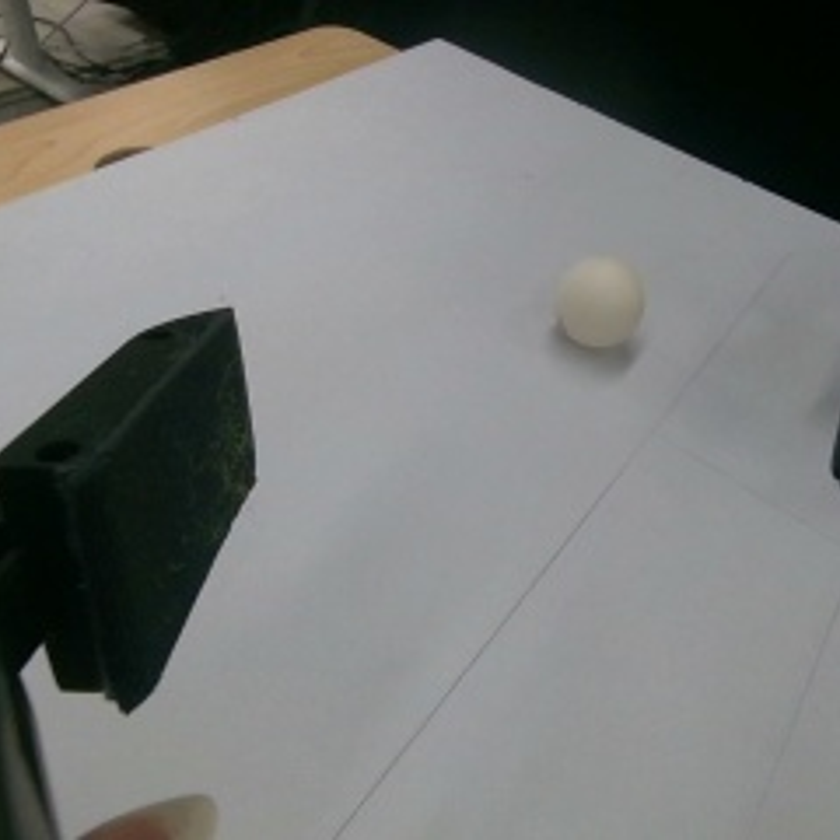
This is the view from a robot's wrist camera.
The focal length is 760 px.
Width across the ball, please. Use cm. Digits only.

3.9

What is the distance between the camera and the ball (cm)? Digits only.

32.1

